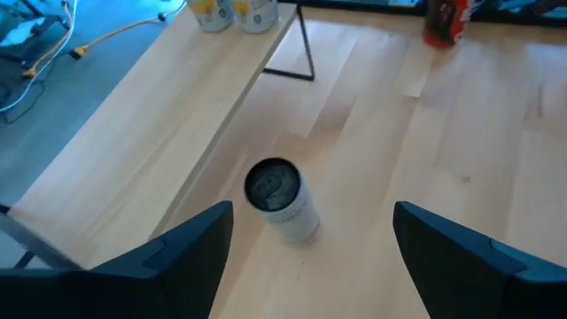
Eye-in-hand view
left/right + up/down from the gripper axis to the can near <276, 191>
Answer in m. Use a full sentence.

To line the gripper up with the can near <276, 191> in its own frame, it should move 0.019 meters to the left and 0.057 meters down.

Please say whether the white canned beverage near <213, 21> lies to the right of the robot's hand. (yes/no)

no

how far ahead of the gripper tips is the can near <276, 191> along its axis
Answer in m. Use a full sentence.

In the pointing direction, the distance still to close between the jaws and the can near <276, 191> is 0.138 meters.

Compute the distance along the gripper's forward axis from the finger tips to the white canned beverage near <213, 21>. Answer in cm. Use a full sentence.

In the pointing direction, the distance still to close between the jaws and the white canned beverage near <213, 21> is 33.9 centimeters.

